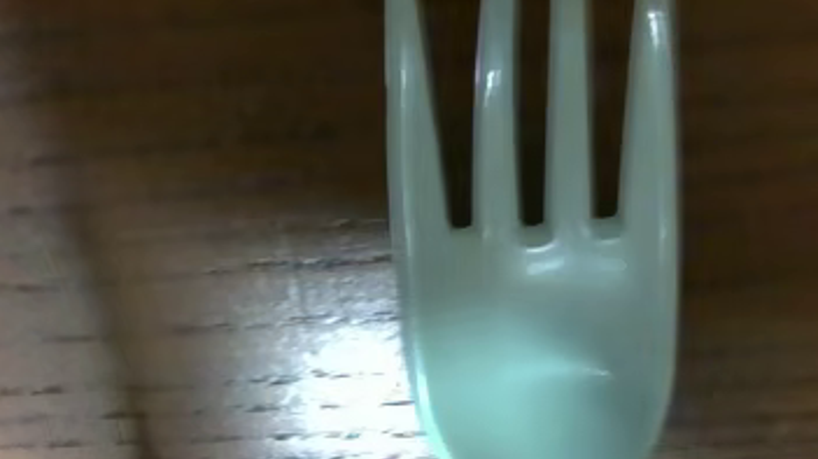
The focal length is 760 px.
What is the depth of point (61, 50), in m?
0.063
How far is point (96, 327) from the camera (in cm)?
7.7
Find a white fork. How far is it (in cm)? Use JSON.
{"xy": [539, 304], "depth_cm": 7.1}
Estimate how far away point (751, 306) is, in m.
0.075
